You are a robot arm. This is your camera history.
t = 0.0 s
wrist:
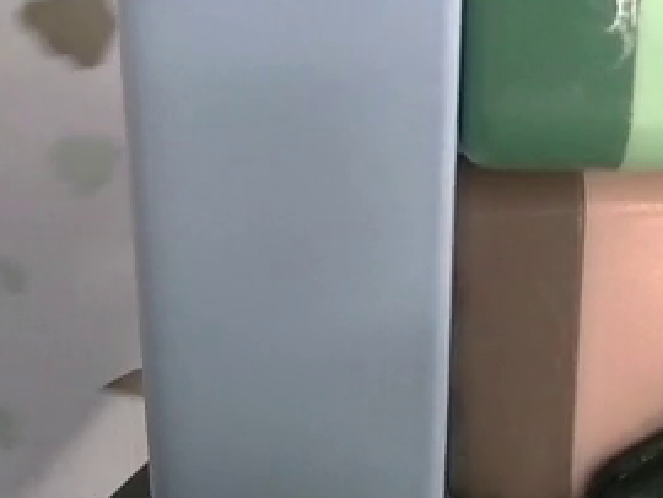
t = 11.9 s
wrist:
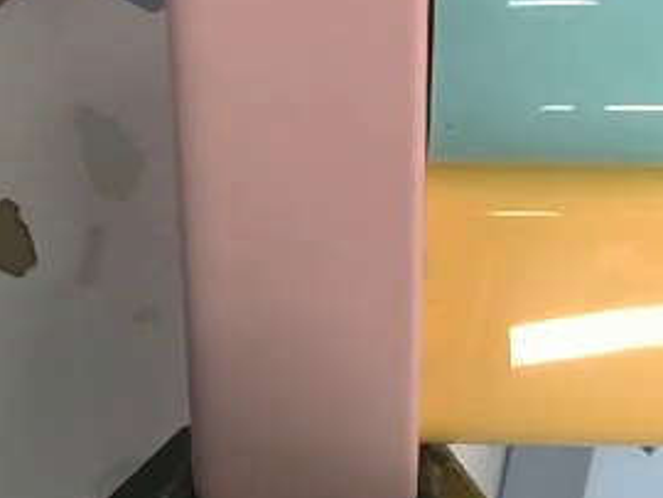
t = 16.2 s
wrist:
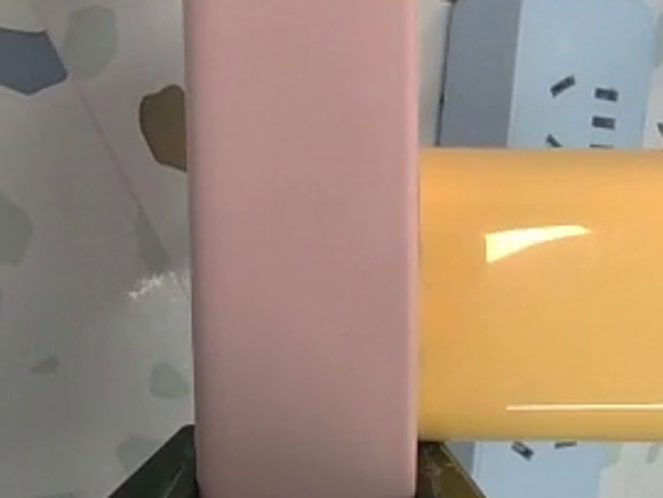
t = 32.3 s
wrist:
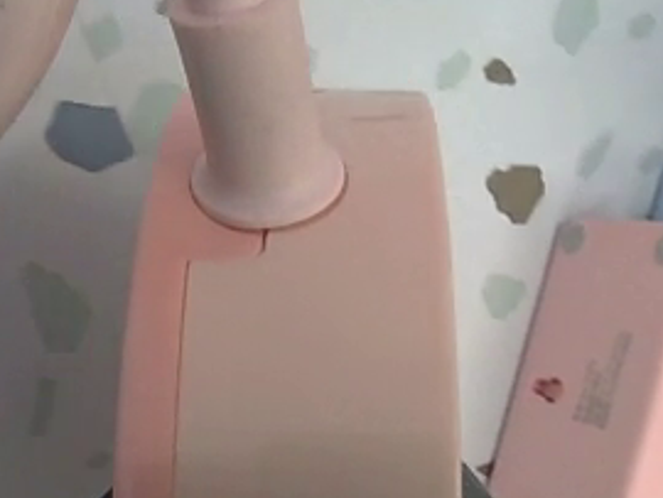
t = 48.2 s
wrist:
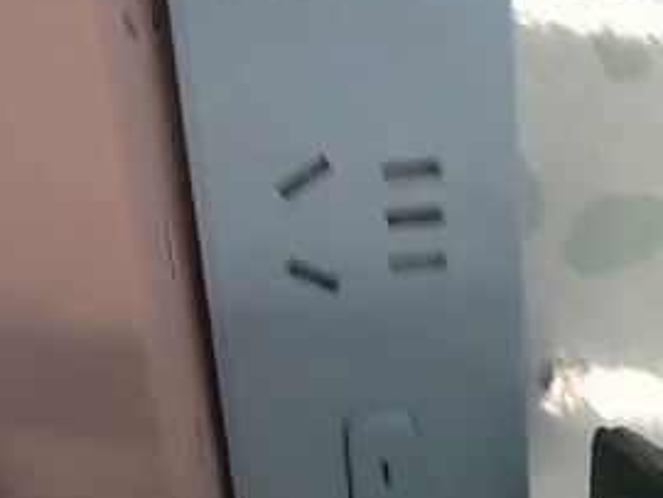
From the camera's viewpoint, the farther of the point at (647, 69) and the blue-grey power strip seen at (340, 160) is the point at (647, 69).
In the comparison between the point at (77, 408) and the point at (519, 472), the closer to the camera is the point at (77, 408).
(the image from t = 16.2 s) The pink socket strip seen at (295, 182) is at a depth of 10.9cm.
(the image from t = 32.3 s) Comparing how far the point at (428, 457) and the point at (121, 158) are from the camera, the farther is the point at (121, 158).
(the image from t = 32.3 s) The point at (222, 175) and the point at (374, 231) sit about 1.4cm from each other.
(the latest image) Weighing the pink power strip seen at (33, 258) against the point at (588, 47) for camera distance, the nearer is the pink power strip seen at (33, 258).
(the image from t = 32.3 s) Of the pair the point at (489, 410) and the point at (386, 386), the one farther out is the point at (489, 410).
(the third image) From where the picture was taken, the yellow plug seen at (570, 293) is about 12.6cm away.
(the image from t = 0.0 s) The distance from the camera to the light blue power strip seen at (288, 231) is 7.5cm.
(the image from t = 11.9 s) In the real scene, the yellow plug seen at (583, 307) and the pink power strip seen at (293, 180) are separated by 4.5cm, point to point.
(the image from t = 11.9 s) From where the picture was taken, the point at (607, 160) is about 11.7cm away.
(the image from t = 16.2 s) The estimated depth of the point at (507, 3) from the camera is 20.9cm.
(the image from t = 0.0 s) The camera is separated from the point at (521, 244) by 9.0cm.
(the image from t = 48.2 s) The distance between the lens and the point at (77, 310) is 11.2cm.
